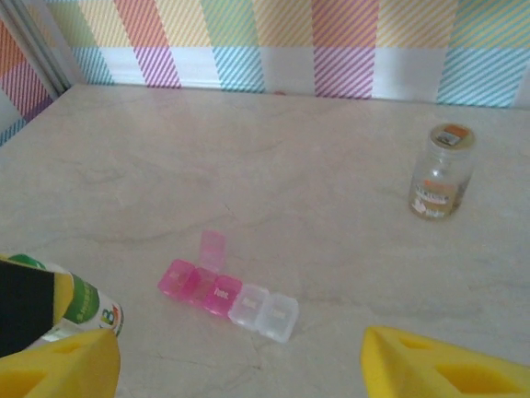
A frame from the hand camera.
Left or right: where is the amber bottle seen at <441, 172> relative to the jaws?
right

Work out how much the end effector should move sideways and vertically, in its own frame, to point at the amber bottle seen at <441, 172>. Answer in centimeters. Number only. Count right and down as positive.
[19.5, 4.5]

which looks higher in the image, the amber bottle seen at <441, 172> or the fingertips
the amber bottle seen at <441, 172>

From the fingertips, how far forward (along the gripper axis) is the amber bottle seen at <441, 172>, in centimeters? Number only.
25.3

